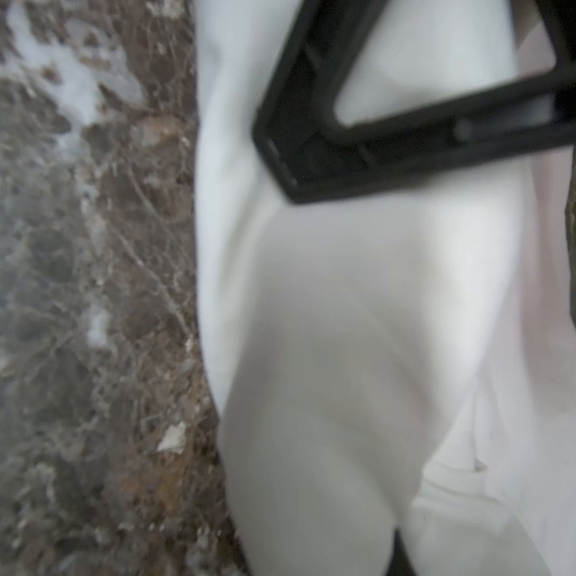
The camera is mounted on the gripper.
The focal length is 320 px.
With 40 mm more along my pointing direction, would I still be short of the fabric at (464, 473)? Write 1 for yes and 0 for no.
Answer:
0
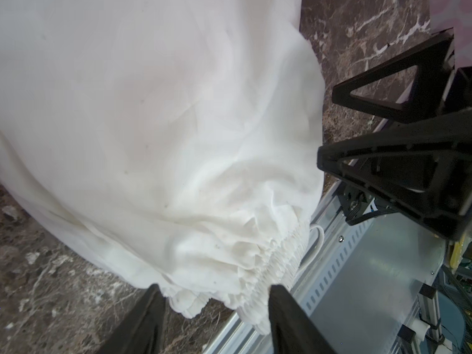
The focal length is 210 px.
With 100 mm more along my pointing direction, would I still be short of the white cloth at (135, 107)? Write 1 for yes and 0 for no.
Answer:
0
